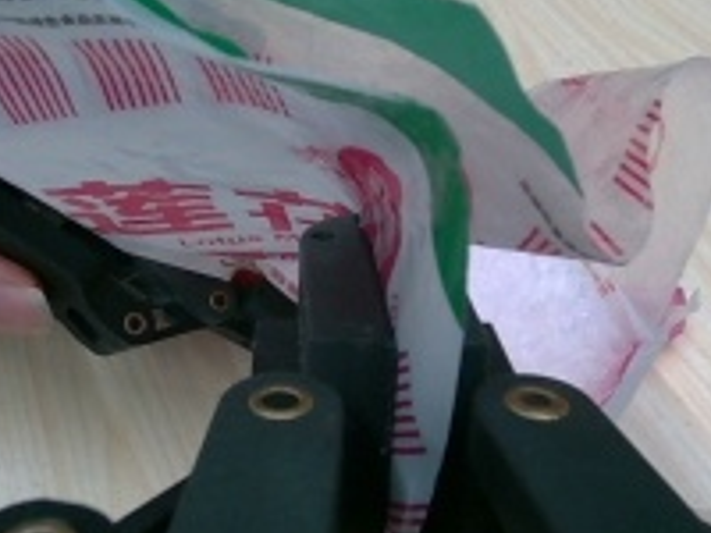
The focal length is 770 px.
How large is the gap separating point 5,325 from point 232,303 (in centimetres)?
5.0

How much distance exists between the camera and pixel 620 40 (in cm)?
29.6

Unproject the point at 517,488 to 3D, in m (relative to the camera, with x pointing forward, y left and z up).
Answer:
(0.065, -0.013, -0.018)

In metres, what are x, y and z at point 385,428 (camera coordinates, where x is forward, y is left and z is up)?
(0.082, -0.003, -0.017)

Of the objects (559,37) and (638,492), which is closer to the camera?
(638,492)

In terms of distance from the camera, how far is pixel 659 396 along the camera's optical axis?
22.0 cm

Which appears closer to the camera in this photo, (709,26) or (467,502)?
(467,502)

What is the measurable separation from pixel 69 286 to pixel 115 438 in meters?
0.062

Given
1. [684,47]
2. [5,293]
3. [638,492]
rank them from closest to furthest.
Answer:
[638,492] → [5,293] → [684,47]

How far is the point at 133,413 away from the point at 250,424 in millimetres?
156

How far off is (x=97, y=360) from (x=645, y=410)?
0.154 metres

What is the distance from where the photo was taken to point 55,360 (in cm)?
22.2

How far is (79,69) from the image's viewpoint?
11.1 centimetres

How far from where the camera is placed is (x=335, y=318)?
0.083 metres

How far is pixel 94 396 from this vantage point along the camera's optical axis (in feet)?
0.711

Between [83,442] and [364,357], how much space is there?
155 millimetres

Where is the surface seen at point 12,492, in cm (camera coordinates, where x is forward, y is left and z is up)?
(20.2, 9.2, -6.0)

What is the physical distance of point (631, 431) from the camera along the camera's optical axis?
214 mm

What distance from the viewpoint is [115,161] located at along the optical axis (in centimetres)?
12.5

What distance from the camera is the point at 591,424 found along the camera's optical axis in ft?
0.239

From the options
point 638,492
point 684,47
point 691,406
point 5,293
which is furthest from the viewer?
point 684,47

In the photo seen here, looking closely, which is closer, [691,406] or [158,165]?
[158,165]

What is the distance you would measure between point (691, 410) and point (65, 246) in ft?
0.553
